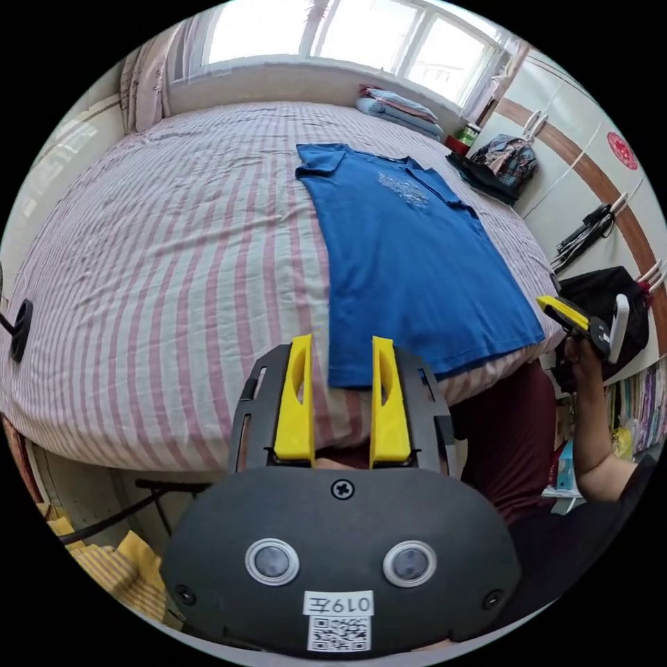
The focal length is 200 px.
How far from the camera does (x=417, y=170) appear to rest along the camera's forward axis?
0.58 m

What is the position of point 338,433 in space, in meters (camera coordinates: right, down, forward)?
(0.005, 0.137, 0.261)

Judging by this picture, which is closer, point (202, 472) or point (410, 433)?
point (410, 433)

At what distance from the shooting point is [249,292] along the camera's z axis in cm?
27.2

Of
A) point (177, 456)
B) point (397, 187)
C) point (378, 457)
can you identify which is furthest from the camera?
point (397, 187)

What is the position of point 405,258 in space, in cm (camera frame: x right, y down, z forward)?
(13.9, -15.8, 35.6)

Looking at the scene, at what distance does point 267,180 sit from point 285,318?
16.03 inches

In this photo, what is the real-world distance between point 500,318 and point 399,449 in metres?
0.48

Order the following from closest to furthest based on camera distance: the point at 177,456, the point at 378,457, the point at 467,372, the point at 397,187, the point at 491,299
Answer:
1. the point at 378,457
2. the point at 177,456
3. the point at 467,372
4. the point at 491,299
5. the point at 397,187

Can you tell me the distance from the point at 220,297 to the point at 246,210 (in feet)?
0.73

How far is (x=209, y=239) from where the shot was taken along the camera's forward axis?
0.974 ft

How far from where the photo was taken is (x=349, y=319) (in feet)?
0.93

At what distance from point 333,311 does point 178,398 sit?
25.0 cm

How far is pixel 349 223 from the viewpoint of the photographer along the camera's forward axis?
14.29 inches

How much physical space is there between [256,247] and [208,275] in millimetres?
95

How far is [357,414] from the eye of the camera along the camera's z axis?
0.26m

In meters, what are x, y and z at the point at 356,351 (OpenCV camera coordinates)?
(0.029, 0.019, 0.273)

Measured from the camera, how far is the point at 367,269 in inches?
12.76

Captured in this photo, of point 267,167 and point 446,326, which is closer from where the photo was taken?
point 446,326

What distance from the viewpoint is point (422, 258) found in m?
0.37

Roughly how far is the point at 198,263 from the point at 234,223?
0.384ft

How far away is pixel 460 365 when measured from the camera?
0.971ft

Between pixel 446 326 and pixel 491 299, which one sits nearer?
pixel 446 326
